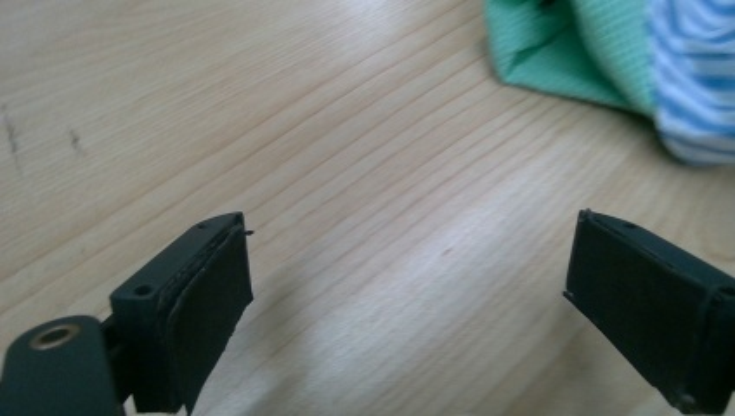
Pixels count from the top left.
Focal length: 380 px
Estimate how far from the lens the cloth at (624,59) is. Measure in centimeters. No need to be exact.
13 cm or so.
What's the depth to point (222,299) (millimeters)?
That's 78 mm.
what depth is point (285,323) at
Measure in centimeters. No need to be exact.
Approximately 11 cm.
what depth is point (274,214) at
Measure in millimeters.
Approximately 128 mm.
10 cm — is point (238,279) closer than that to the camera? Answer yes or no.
Yes
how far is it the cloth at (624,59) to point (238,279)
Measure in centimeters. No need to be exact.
14 cm or so.
